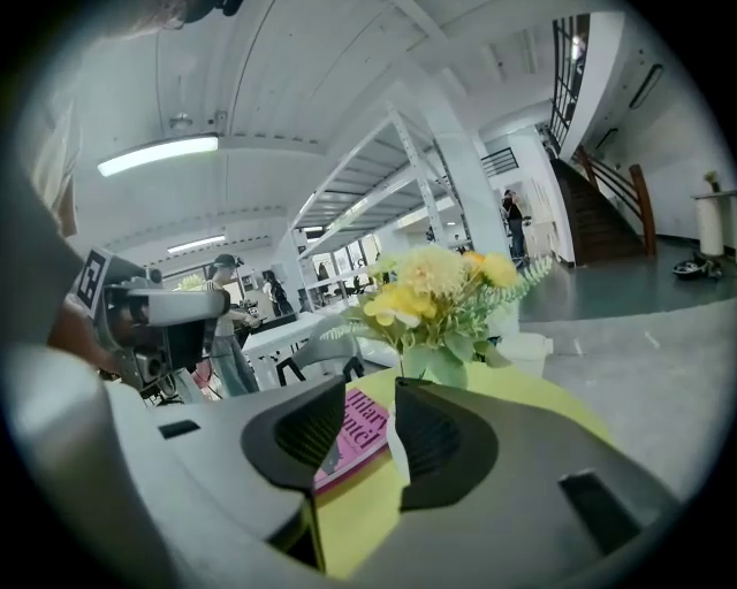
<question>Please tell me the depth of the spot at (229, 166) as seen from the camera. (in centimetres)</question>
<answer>165.9</answer>
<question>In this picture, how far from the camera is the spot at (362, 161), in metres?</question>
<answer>1.193</answer>
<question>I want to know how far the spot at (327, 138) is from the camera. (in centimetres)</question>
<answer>187.6</answer>
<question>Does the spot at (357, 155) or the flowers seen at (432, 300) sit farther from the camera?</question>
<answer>spot at (357, 155)</answer>
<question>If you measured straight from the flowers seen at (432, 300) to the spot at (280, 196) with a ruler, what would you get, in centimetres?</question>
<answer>390.6</answer>
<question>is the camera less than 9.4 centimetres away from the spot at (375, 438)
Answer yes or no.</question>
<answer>No</answer>
